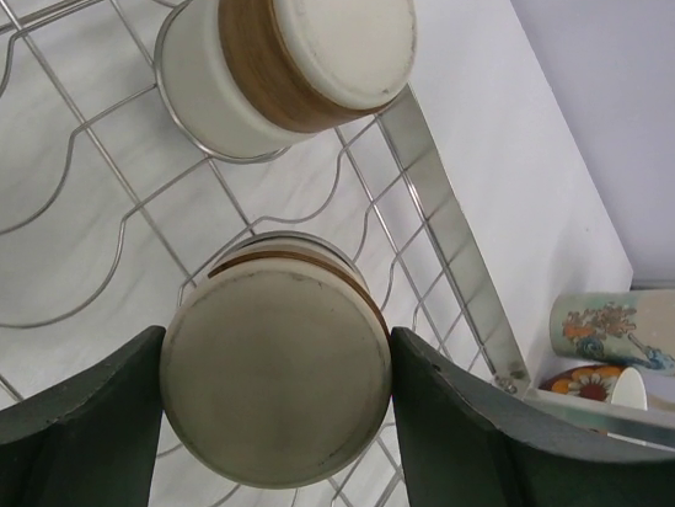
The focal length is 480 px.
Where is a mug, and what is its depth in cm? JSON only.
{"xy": [274, 58], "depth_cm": 15.4}
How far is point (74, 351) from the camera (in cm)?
22.8
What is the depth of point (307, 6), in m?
0.15
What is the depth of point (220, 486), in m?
0.28
